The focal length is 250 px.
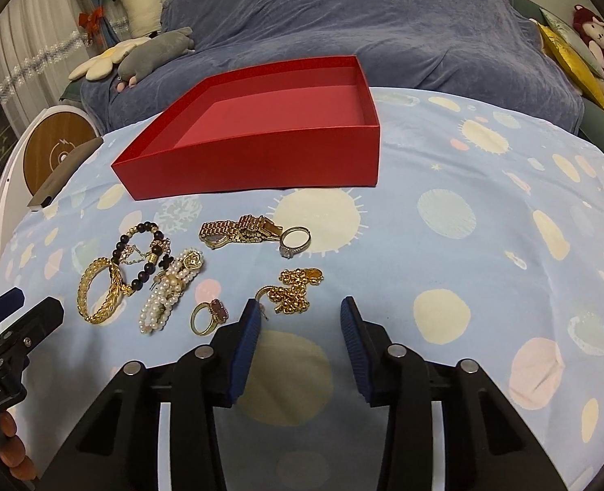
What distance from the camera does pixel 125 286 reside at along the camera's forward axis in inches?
5.95

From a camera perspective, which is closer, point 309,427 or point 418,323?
point 309,427

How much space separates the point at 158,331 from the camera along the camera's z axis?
0.436 feet

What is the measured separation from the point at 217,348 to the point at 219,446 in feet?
0.21

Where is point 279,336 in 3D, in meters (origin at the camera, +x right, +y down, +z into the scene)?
(-0.011, 0.048, 0.124)

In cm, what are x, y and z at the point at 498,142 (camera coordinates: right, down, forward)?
(22.6, -11.5, 20.2)

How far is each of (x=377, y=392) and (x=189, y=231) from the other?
16.9cm

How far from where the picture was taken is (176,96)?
0.73 meters

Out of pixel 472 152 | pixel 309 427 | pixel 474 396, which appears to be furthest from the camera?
pixel 472 152

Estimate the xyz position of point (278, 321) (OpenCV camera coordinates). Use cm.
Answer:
(-1.2, 4.1, 13.0)

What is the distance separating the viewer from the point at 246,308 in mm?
112

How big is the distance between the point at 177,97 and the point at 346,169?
907mm

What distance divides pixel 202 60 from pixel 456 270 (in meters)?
1.02

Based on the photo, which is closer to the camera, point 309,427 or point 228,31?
point 309,427

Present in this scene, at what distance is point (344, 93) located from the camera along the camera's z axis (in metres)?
0.29

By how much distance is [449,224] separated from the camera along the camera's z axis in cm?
15.1

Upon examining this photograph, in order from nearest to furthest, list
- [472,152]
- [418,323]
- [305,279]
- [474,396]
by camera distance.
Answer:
[474,396]
[418,323]
[305,279]
[472,152]

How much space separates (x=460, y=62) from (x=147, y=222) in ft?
2.90

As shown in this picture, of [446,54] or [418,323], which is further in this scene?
[446,54]

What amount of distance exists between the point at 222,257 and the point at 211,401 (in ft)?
0.36

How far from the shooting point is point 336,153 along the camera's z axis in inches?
6.26

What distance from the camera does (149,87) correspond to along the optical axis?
72.9cm

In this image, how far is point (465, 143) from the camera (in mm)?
201
